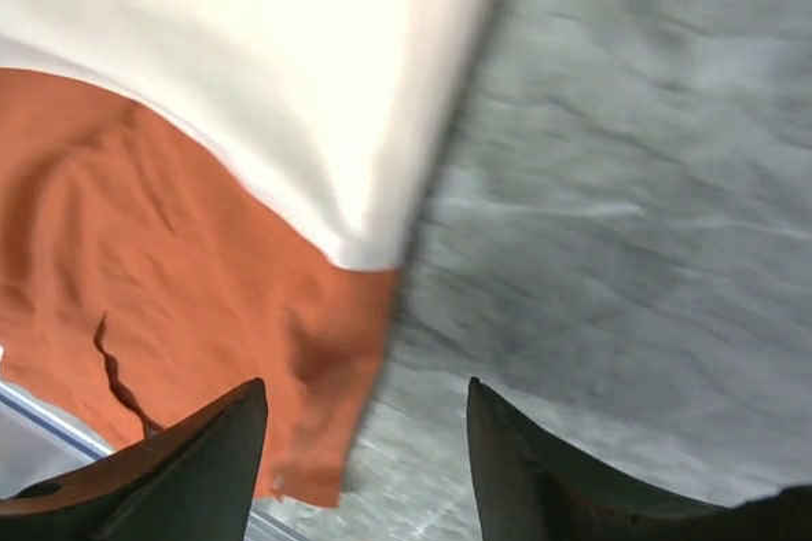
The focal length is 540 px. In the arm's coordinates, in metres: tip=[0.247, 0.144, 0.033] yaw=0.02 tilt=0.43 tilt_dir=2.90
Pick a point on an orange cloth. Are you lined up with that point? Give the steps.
Orange cloth: pixel (87, 220)
Where the gripper would land: (395, 340)
Offset right in the picture: about -0.115 m
Offset up in the picture: about 0.015 m
Picture right, in the arm's axes = (cos(yaw), sin(yaw)) = (cos(0.02), sin(0.02)) = (1.000, 0.020)
Picture up, in the arm's axes = (-sin(yaw), cos(yaw)) = (-0.020, 1.000)
Move = offset right * picture right + offset up * picture up = -0.115 * (1.000, 0.020) + 0.015 * (-0.020, 1.000) = (-0.115, 0.013) m
Goal = tip + move = (0.247, 0.144) + (-0.115, 0.013) = (0.132, 0.157) m
Length of the move = sqrt((-0.115)^2 + 0.013^2) = 0.116 m
Lined up (within 0.02 m)? 0.116 >= 0.02, so no
